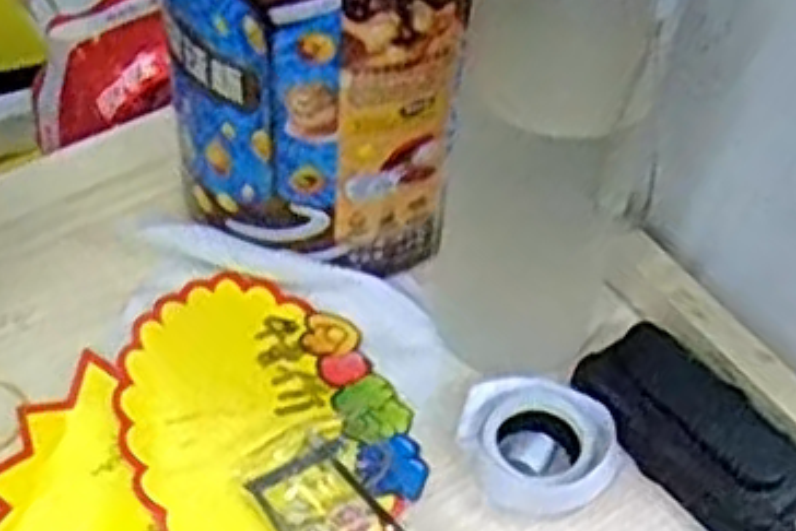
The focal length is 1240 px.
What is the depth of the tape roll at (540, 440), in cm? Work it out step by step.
Endpoints: (459, 444), (619, 444)
True size ≈ 6.8 cm
Apparent size = 619 - 459 = 160 px
Depth = focal length · true size / apparent size = 1240 · 6.8 / 160 = 52.7 cm
